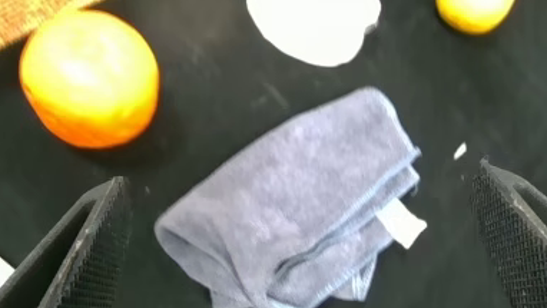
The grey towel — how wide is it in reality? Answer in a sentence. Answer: Side to side, the width of the grey towel is about 12.1 centimeters.
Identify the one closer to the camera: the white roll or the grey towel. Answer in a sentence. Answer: Comparing the white roll with the grey towel, the nearer to the camera is the grey towel.
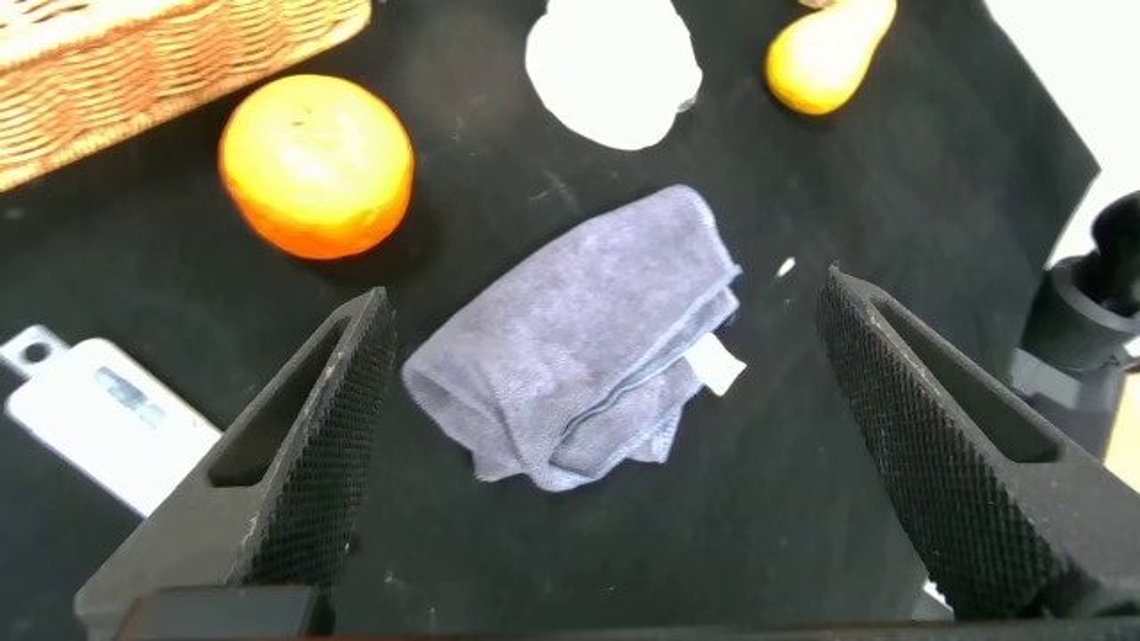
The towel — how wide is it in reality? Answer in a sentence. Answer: Side to side, the width of the towel is about 11.9 centimeters.
